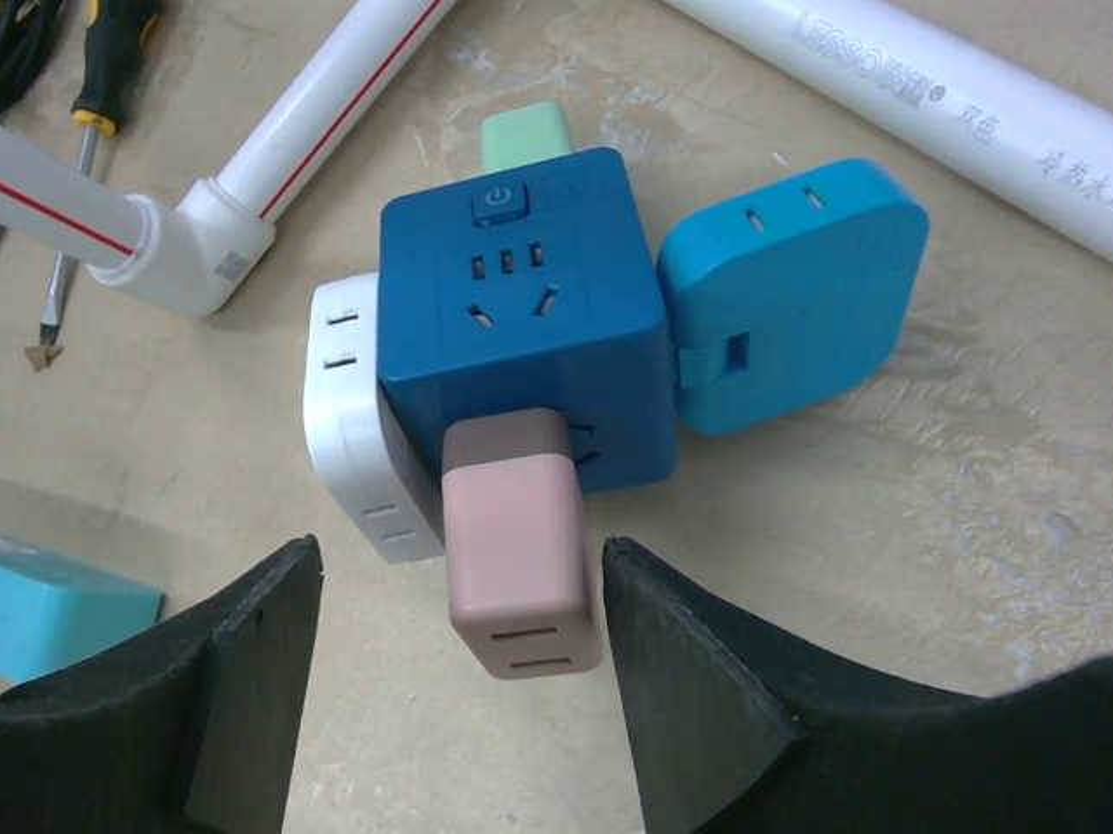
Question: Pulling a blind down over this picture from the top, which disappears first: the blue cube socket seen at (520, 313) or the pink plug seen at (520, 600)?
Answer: The blue cube socket

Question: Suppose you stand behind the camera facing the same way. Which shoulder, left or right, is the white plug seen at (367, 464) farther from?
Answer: Right

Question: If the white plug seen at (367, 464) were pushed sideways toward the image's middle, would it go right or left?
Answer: Right

